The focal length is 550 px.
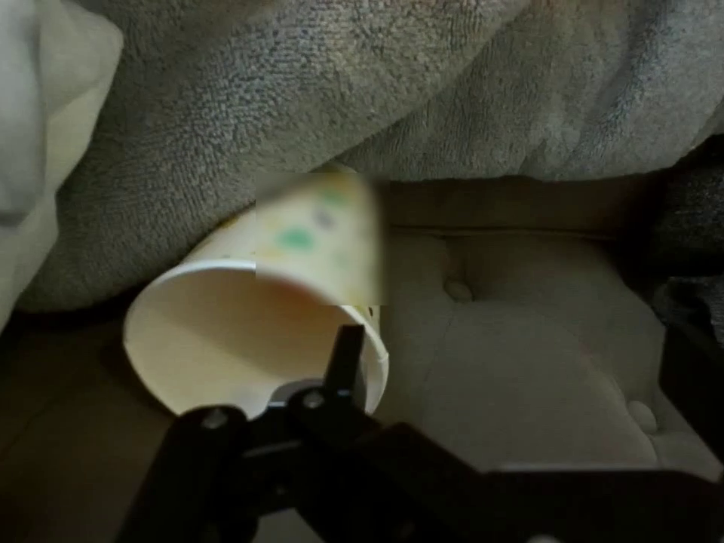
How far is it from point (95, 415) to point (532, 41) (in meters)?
0.231

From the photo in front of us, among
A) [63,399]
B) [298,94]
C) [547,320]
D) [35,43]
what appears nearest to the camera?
[35,43]

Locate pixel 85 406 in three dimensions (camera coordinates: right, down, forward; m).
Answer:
(-0.101, 0.050, 0.214)

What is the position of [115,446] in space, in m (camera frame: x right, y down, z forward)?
(-0.088, 0.063, 0.207)

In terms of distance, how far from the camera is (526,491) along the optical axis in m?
0.081

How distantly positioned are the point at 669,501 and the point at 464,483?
3.4 cm

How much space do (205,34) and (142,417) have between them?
138mm

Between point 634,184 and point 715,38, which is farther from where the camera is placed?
point 634,184

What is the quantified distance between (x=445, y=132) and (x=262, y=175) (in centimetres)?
9.1

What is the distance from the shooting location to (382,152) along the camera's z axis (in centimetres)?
24.7

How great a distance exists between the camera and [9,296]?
0.443 ft

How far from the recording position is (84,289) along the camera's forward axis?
0.202 metres

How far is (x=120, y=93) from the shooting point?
18.4 cm

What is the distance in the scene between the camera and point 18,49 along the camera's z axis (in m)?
0.123

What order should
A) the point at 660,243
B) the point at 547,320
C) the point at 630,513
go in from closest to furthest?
the point at 630,513 < the point at 547,320 < the point at 660,243

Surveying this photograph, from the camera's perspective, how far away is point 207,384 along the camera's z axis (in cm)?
21.7

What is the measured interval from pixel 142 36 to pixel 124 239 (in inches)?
2.53

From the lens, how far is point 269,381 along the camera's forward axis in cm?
22.6

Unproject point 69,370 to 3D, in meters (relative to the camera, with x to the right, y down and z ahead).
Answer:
(-0.110, 0.038, 0.221)

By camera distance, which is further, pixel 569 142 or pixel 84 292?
pixel 569 142

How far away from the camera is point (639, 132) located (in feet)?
0.869

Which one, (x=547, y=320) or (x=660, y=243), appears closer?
(x=547, y=320)

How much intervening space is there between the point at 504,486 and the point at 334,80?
0.481ft
